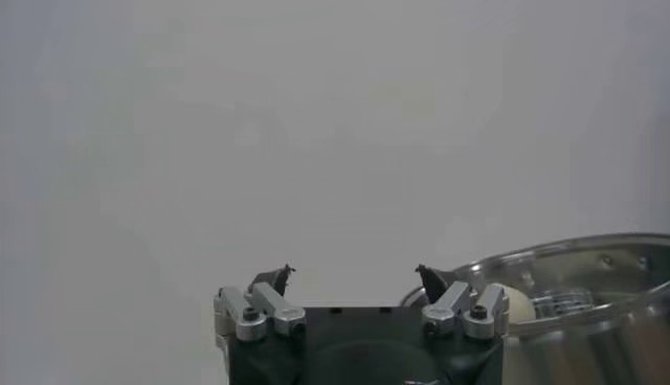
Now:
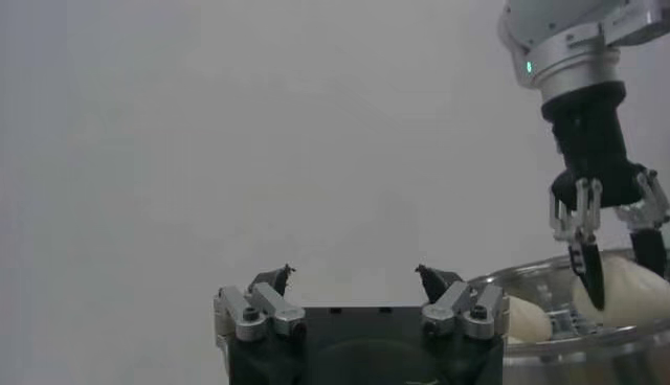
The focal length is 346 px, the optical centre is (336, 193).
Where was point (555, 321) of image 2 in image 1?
[538, 307]
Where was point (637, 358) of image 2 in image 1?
[612, 335]
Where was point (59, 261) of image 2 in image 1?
[41, 253]
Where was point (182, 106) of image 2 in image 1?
[168, 95]
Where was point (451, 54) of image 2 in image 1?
[439, 45]
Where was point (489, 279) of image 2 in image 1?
[475, 267]
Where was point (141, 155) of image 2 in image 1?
[126, 145]
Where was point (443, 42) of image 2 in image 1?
[431, 33]
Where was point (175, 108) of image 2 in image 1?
[160, 97]
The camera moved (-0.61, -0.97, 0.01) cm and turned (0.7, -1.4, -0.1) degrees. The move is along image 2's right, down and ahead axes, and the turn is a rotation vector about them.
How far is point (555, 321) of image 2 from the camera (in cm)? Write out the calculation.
In image 1: (538, 307)
Lens distortion: small
Without the rotation = (538, 307) rotated by (-0.7, 1.4, 0.1) degrees = (550, 314)
Shift in y = 314 - 321 = -7 px, too small to triangulate
Depth by eye ≈ 46.0 cm
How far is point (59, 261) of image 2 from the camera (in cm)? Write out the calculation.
In image 1: (41, 253)
Lens distortion: small
Without the rotation = (41, 253) rotated by (-0.7, 1.4, 0.1) degrees = (55, 256)
Shift in y = 256 - 261 = -5 px, too small to triangulate
Depth by eye ≈ 60.1 cm
